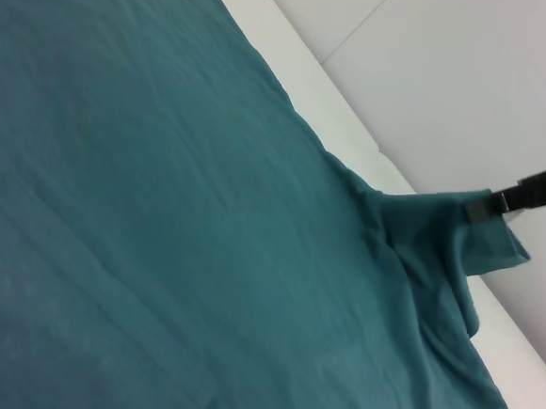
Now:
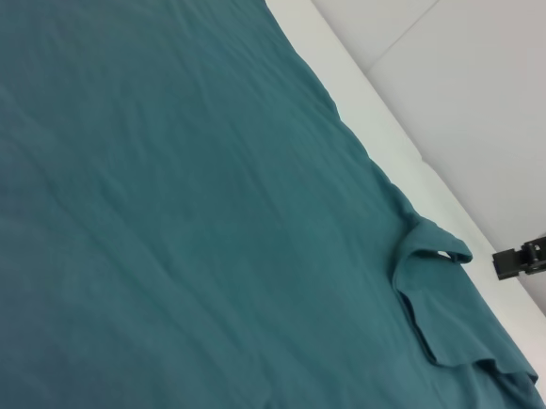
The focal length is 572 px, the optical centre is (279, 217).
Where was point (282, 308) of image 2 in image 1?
[231, 302]
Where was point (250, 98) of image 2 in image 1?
[200, 90]
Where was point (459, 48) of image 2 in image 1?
[412, 38]
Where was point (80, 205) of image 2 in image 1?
[12, 203]
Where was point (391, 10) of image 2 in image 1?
[344, 0]
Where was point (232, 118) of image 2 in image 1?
[180, 111]
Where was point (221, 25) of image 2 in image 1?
[169, 16]
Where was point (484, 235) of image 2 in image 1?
hidden
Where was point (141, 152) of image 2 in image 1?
[81, 147]
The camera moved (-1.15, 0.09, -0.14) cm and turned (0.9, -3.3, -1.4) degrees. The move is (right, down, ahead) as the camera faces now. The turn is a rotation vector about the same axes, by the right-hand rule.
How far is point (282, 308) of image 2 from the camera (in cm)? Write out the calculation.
Same point in image 1: (231, 302)
Lens distortion: small
Corrected for the turn = (231, 302) rotated by (-0.9, 3.3, 1.4) degrees = (262, 310)
Parallax in x = 262 - 282 = -20 px
Pixels from centre = 262 - 279 = -17 px
Depth = (focal length * move right - pixels from centre * move ahead) / parallax = (572 * (-1.15) - (-17) * (-0.14)) / (-20) = (-657.8 - 2.38) / (-20) = -660.18 / (-20) = 33.0 cm
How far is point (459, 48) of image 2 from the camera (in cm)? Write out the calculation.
Same point in image 1: (412, 38)
Lens distortion: small
Corrected for the turn = (412, 38) rotated by (-0.9, 3.3, 1.4) degrees = (451, 49)
Parallax in x = 451 - 459 = -8 px, too small to triangulate
Estimated depth: about 84.7 cm
